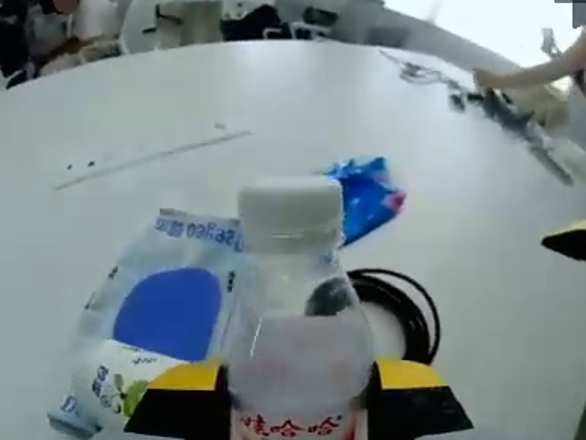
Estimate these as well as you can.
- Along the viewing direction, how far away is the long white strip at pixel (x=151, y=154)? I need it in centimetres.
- 38.6 cm
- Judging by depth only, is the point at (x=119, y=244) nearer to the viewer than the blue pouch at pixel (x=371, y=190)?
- yes
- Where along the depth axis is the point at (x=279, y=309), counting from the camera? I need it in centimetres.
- 9.1 cm
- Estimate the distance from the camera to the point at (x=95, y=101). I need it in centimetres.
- 49.5 cm
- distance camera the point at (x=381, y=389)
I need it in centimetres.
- 8.0 cm
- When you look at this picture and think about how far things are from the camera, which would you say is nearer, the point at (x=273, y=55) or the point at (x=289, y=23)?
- the point at (x=273, y=55)
